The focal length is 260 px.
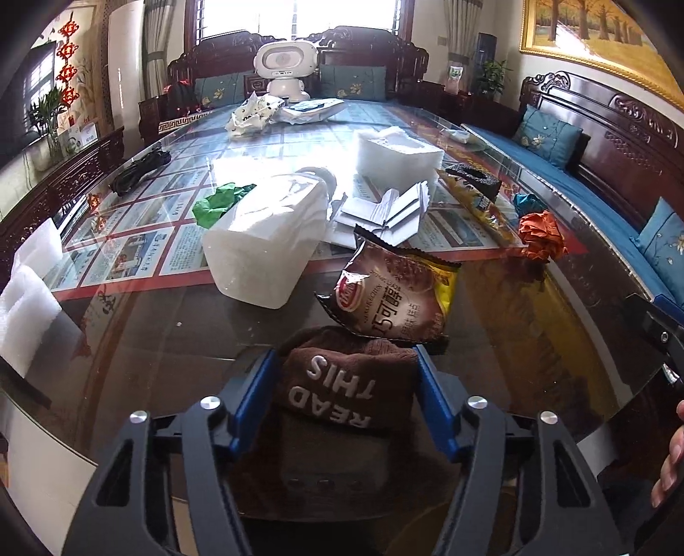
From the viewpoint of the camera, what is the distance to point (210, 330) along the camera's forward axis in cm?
14.3

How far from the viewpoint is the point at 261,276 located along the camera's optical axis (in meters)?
0.131

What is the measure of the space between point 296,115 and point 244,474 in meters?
0.613

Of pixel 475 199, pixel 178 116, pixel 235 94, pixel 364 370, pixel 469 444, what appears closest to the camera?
pixel 469 444

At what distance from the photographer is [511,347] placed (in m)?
0.146

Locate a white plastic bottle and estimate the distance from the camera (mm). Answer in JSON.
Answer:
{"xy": [265, 240], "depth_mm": 121}

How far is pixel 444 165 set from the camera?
1.250 feet

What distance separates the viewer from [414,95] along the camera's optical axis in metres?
1.431

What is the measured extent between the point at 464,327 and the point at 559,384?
8.6cm

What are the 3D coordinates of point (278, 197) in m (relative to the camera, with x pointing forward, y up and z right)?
(0.150, 0.053, -0.040)

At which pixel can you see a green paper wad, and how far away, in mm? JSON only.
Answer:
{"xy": [218, 203], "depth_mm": 195}

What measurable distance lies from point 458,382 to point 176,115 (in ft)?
7.057

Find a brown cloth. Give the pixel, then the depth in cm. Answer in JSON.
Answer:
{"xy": [346, 385], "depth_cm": 9.9}

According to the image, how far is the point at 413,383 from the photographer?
0.099 m

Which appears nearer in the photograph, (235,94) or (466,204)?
(466,204)

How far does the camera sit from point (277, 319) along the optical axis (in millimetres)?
153

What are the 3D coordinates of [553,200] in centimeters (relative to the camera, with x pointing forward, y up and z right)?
(36.2, 16.1, 40.1)

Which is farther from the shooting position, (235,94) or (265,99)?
(235,94)

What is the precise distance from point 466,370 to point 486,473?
10.0 cm

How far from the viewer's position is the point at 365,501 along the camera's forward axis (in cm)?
8.7
